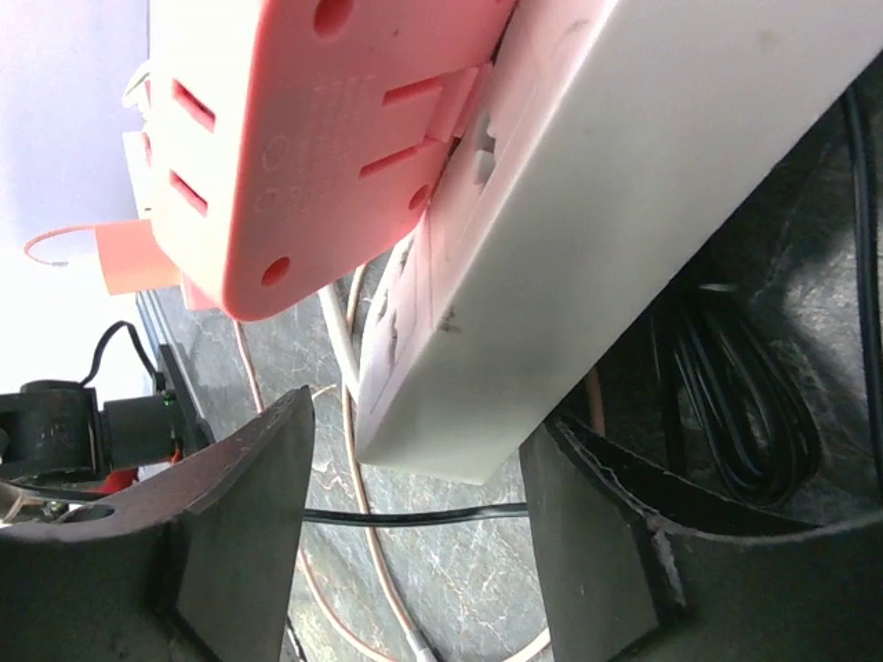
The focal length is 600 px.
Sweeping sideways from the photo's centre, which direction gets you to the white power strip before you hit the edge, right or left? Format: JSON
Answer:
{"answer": "right"}
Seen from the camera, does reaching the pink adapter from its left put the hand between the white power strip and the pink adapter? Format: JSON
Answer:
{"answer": "no"}
